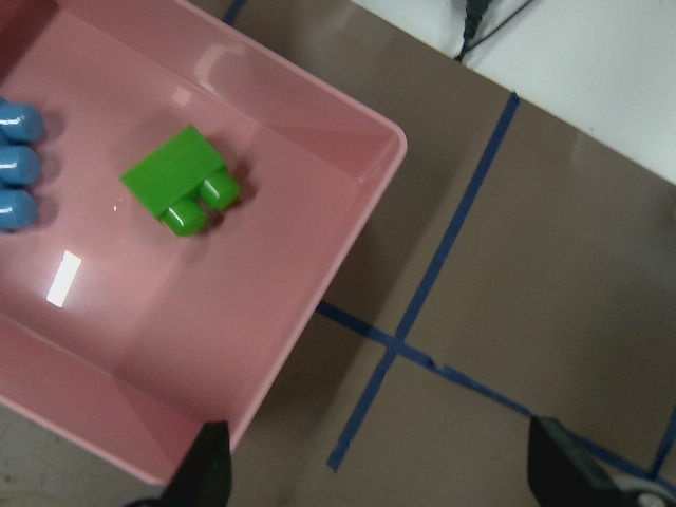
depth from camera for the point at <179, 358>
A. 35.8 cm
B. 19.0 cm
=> A.
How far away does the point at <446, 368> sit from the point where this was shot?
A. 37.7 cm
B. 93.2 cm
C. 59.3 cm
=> A.
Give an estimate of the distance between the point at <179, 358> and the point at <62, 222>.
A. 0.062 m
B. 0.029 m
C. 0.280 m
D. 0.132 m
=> D.
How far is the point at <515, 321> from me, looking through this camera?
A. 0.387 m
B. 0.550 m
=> A.
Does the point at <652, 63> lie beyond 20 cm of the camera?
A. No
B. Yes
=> B.
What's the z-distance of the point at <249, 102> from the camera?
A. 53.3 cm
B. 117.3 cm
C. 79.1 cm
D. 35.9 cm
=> D.
